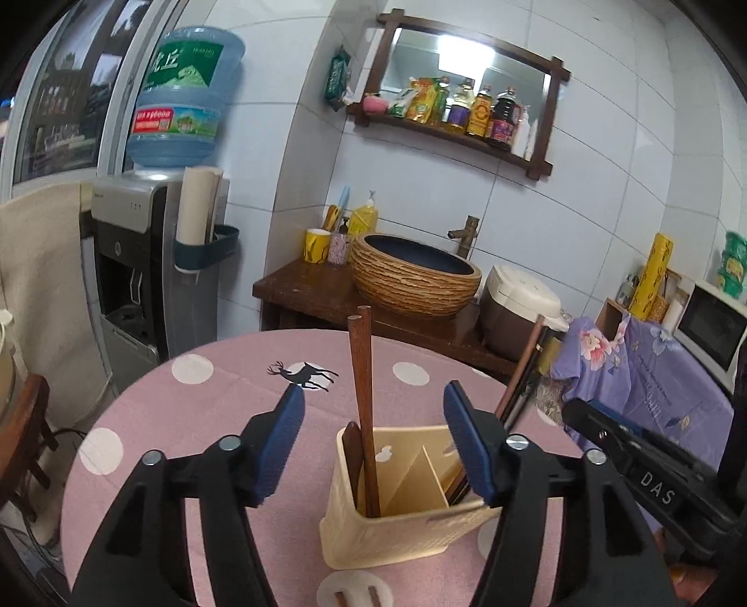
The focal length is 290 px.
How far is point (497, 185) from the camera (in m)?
0.924
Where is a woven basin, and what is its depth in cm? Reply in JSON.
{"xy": [413, 279], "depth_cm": 67.1}
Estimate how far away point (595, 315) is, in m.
1.031
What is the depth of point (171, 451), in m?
0.246
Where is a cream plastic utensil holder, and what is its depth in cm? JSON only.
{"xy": [416, 525], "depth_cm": 14.2}
